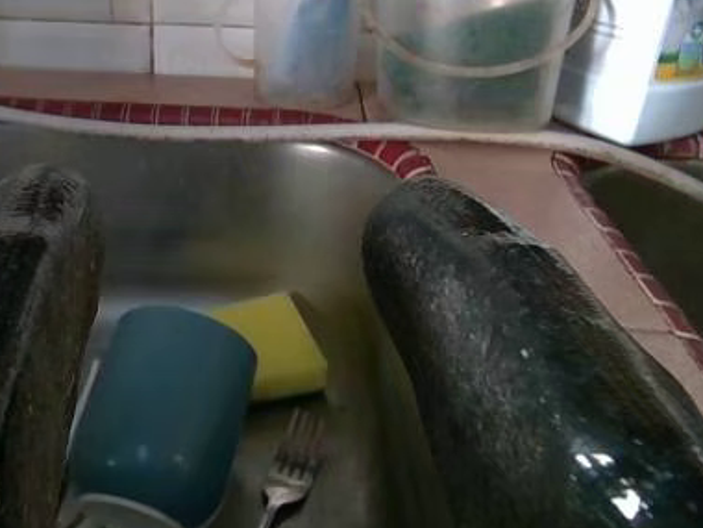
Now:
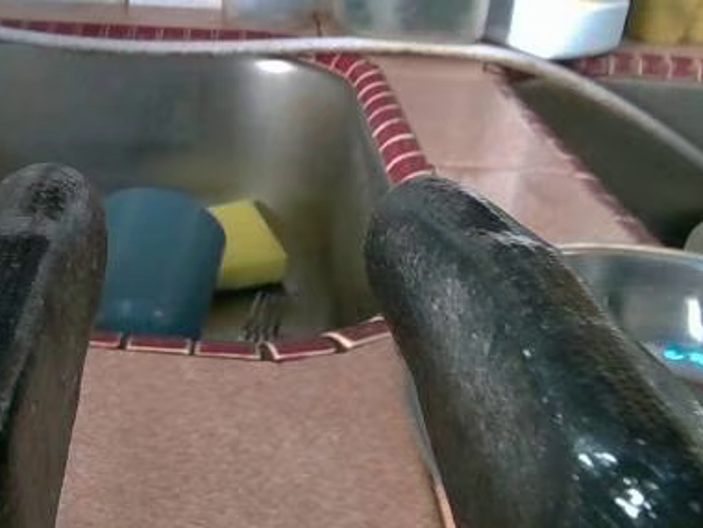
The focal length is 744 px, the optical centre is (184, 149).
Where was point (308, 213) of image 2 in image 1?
[351, 309]
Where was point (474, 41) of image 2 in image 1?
[541, 128]
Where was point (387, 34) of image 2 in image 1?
[440, 121]
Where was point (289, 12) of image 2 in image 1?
[328, 90]
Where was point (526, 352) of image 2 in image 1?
on the gripper
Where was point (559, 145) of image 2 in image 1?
[649, 281]
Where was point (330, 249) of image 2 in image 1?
[375, 364]
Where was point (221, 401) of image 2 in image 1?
out of view
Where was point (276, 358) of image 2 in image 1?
out of view
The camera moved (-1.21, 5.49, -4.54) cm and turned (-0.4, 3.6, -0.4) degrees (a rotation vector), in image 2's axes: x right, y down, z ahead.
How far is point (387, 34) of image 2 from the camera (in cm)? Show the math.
Same point in image 1: (440, 121)
Lens distortion: small
Corrected for the turn = (440, 121) rotated by (0.4, -3.6, 0.4) degrees = (389, 118)
Shift in y = 118 - 34 = 84 px
Pixels from centre = 118 - 149 = -31 px
Depth = (focal length × move down - pixels from centre × move ahead) / shift = (744 × 5.49 - (-31) × (-4.54)) / 84 = (4084.56 - 140.74) / 84 = 3943.82 / 84 = 47.0 cm
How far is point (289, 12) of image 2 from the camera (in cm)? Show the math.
Same point in image 1: (328, 90)
Lens distortion: small
Corrected for the turn = (328, 90) rotated by (0.4, -3.6, 0.4) degrees = (281, 86)
Shift in y = 86 - 12 = 74 px
Pixels from centre = 86 - 149 = -63 px
Depth = (focal length × move down - pixels from centre × move ahead) / shift = (744 × 5.49 - (-63) × (-4.54)) / 74 = (4084.56 - 286.02) / 74 = 3798.54 / 74 = 51.3 cm
